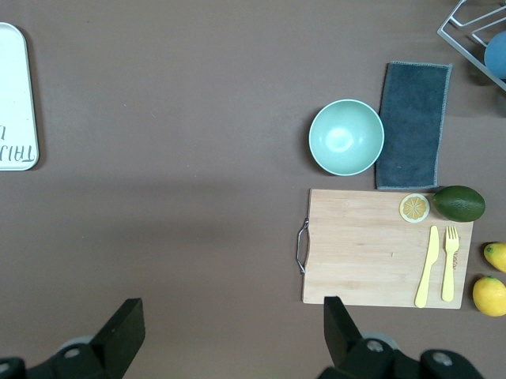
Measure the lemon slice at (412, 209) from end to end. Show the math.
Real size ≈ 5.7 cm
Opposite edges: (404, 218), (425, 197)
Apparent size = √((425 − 404)² + (218 − 197)²) = 30 px
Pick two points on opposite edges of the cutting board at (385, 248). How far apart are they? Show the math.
Real size ≈ 32.4 cm
Opposite edges: (308, 246), (468, 251)
Apparent size = √((468 − 308)² + (251 − 246)²) = 160 px
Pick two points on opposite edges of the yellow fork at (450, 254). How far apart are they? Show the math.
Real size ≈ 15.6 cm
Opposite edges: (448, 301), (452, 227)
Apparent size = √((452 − 448)² + (301 − 227)²) = 74 px
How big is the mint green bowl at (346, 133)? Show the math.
Real size ≈ 13.5 cm
Opposite edges: (346, 99), (346, 175)
Apparent size = 175 − 99 = 76 px
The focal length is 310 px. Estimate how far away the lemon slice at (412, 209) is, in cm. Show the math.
Depth = focal length × real size / apparent size = 310 × 5.7 / 30 = 58.9 cm
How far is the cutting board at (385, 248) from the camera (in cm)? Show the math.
Depth = focal length × real size / apparent size = 310 × 32.4 / 160 = 62.8 cm
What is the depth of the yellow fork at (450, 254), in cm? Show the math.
Depth = focal length × real size / apparent size = 310 × 15.6 / 74 = 65.4 cm
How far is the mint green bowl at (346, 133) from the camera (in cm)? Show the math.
Depth = focal length × real size / apparent size = 310 × 13.5 / 76 = 55.1 cm
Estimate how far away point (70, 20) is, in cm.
55.6
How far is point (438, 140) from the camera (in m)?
0.59
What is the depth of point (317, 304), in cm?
63.1
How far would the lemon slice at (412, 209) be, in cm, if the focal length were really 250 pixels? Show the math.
Depth = focal length × real size / apparent size = 250 × 5.7 / 30 = 47.5 cm
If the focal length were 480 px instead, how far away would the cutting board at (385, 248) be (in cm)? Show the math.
Depth = focal length × real size / apparent size = 480 × 32.4 / 160 = 97.2 cm
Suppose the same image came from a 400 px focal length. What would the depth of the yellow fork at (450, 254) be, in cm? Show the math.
Depth = focal length × real size / apparent size = 400 × 15.6 / 74 = 84.3 cm
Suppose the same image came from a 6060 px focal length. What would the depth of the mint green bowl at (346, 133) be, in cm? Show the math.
Depth = focal length × real size / apparent size = 6060 × 13.5 / 76 = 1076.4 cm
